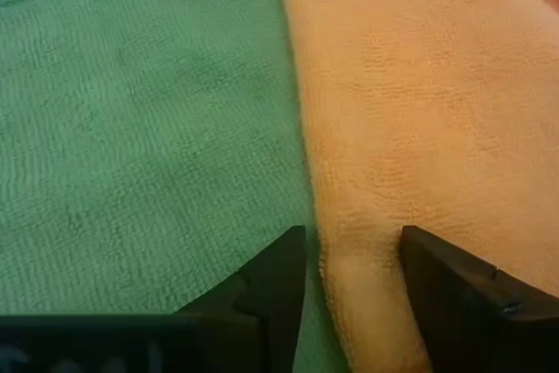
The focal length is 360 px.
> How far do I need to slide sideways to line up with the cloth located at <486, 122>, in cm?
Taken left-right from the claw, the cloth located at <486, 122> is located 5 centimeters right.
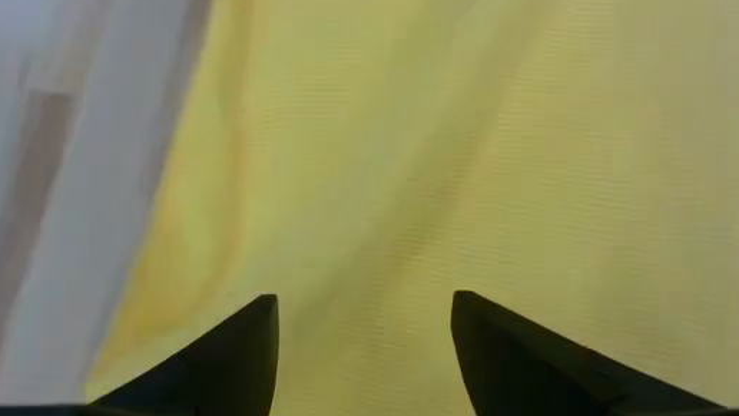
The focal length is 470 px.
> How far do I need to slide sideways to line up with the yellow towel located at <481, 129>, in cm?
Taken left-right from the claw, the yellow towel located at <481, 129> is located 4 centimeters right.
